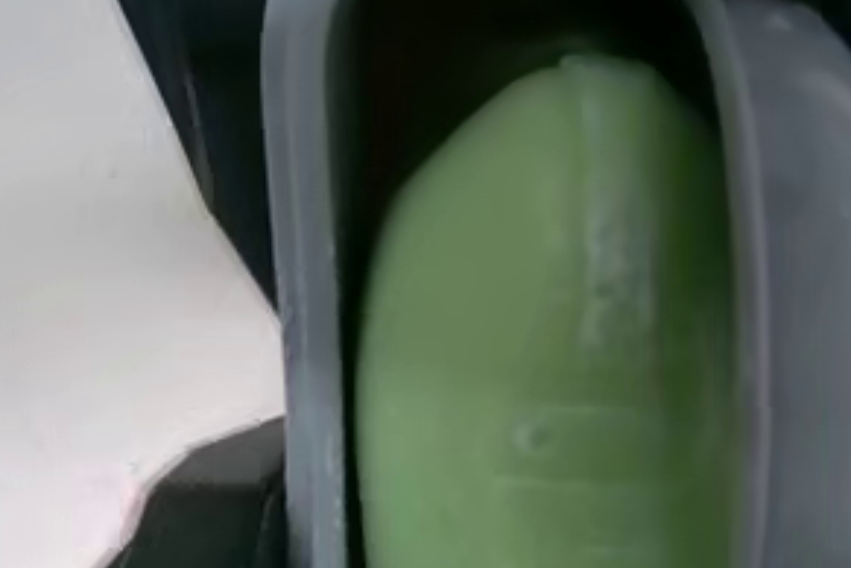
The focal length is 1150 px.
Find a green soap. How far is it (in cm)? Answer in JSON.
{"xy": [548, 303], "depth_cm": 5.8}
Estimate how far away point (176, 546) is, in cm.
6.7
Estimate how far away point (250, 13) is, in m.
0.07
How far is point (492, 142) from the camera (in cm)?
6.2
